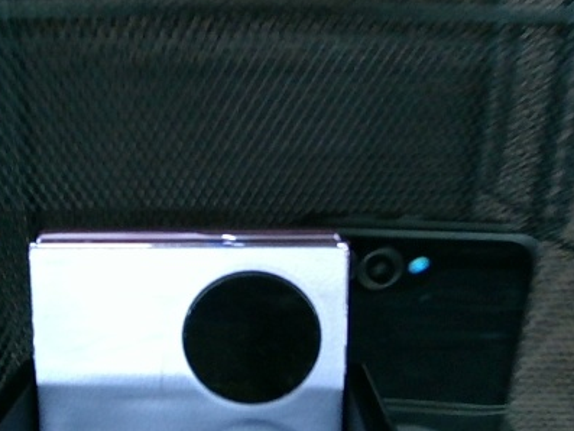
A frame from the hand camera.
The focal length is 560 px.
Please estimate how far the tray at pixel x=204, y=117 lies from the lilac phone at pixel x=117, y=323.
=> 6.4 inches
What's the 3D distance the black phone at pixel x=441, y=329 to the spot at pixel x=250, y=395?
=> 2.5 inches
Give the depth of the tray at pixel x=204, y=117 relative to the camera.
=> 11.0 inches
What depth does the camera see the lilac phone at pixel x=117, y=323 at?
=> 5.3 inches
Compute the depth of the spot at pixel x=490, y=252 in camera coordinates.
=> 6.5 inches
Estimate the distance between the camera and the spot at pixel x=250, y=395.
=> 5.5 inches
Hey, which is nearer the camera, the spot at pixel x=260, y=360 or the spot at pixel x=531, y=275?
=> The spot at pixel x=260, y=360
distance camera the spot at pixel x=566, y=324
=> 9.0 inches
